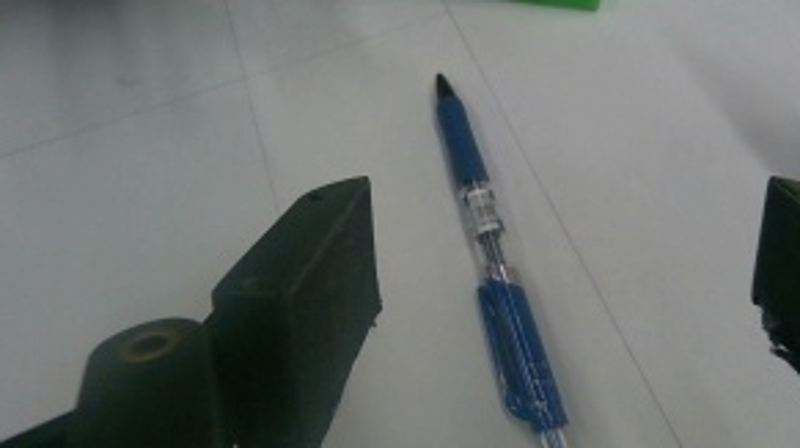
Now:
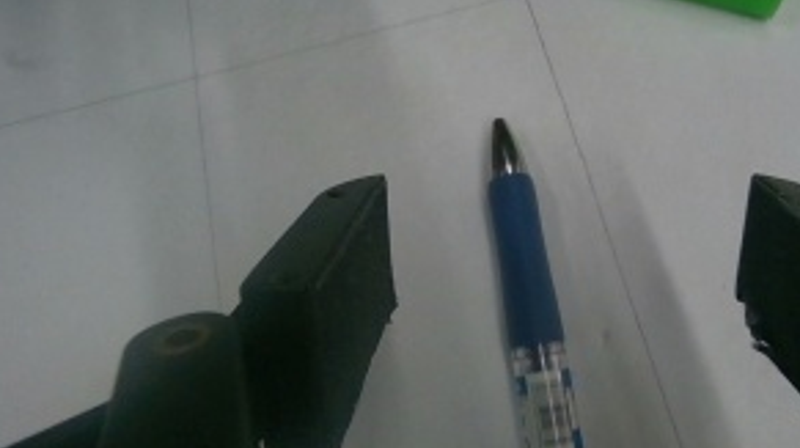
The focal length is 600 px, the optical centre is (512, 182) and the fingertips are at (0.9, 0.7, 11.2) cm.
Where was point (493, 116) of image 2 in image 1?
[437, 79]
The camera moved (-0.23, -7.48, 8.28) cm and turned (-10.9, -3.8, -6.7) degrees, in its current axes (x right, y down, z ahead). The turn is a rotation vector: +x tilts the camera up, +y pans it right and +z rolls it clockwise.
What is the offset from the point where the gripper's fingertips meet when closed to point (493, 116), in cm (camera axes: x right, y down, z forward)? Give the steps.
Same point in image 1: (437, 79)
Lens distortion: small
Without the rotation = (437, 79) rotated by (10.9, 3.8, 6.7) degrees = (494, -49)
Parallax in y = -49 − 116 = -165 px
Pixels from centre = -49 − 182 = -231 px
Depth = (focal length × move down − pixels from centre × move ahead) / parallax = (600 × (-7.48) − (-231) × 8.28) / (-165) = (-4488 − (-1912.68)) / (-165) = -2575.32 / (-165) = 15.6 cm
Right of the camera = (x − centre x) × depth / focal length = (493 − 512) × 15.6 / 600 = -0.5 cm
Down from the camera = (y − centre y) × depth / focal length = (116 − 182) × 15.6 / 600 = -1.7 cm
From the fingertips = (right, down, depth) − fingertips = (-0.5, -1.7, 15.6) − (0.9, 0.7, 11.2) = (-1.4, -2.4, 4.4) cm
Would the fingertips close on that exact spot? no
